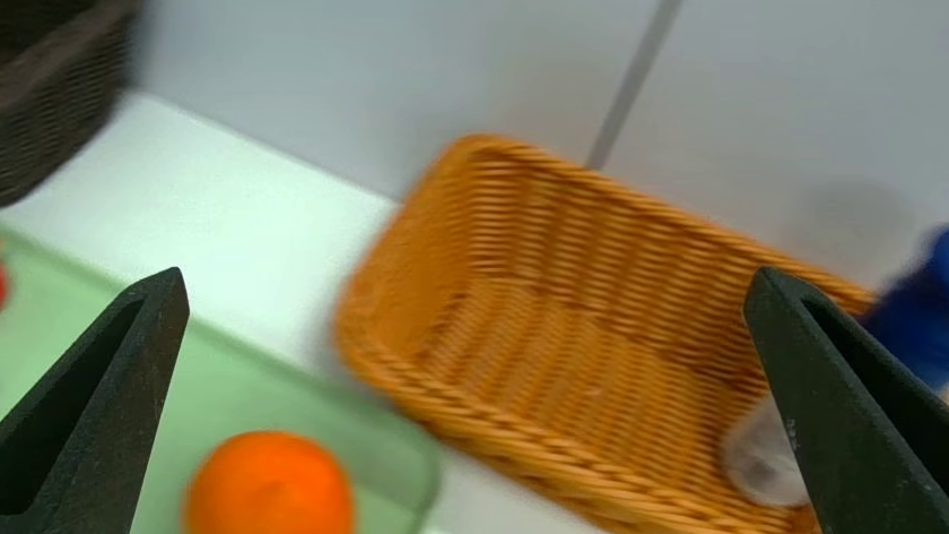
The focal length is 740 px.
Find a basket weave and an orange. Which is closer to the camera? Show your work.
Basket weave: at (537, 321), depth ≈ 45.9 cm
Orange: at (271, 497), depth ≈ 28.9 cm
Comparison: 28.9 < 45.9
Closer: orange
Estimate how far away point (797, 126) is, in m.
0.368
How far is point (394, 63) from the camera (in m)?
0.439
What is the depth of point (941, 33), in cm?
31.6
